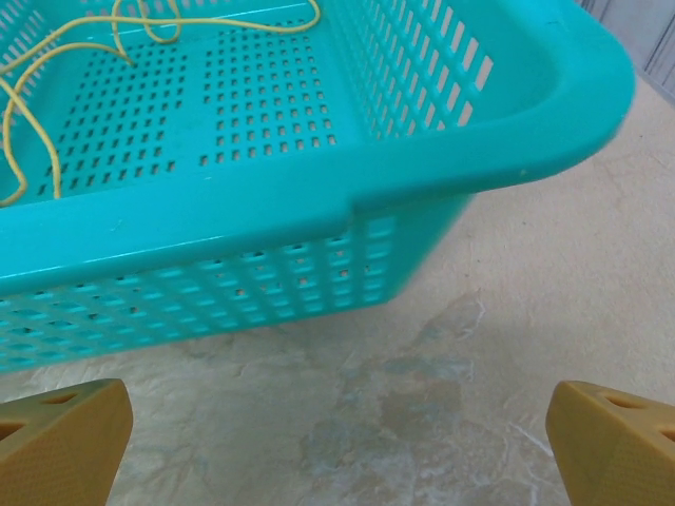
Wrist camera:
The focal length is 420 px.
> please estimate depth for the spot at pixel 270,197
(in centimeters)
6.5 cm
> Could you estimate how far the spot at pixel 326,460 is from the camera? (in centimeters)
13.8 cm
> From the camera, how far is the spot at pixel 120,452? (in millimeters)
93 mm
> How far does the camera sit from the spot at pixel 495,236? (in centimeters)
18.8 cm
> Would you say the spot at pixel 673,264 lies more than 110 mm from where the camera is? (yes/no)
yes
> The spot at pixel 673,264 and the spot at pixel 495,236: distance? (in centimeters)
7.2 cm
